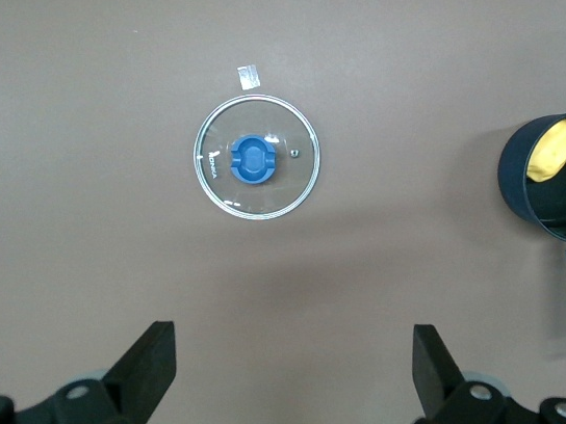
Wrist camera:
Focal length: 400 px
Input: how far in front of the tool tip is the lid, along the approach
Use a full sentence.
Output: Projected onto the approach axis, the distance from the fingertips to the lid comes to 34cm.
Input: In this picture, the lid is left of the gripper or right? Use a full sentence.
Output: To reach the lid, the hand has to go left.
